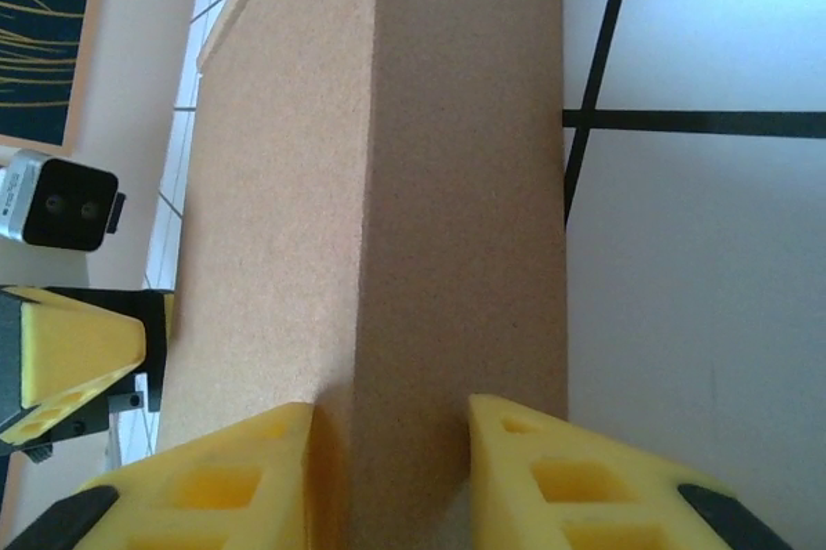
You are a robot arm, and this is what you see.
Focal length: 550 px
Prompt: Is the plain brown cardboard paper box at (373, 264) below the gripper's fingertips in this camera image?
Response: No.

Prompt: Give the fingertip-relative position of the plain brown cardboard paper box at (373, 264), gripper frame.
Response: 0.4 centimetres left, 2.7 centimetres up and 0.9 centimetres forward.

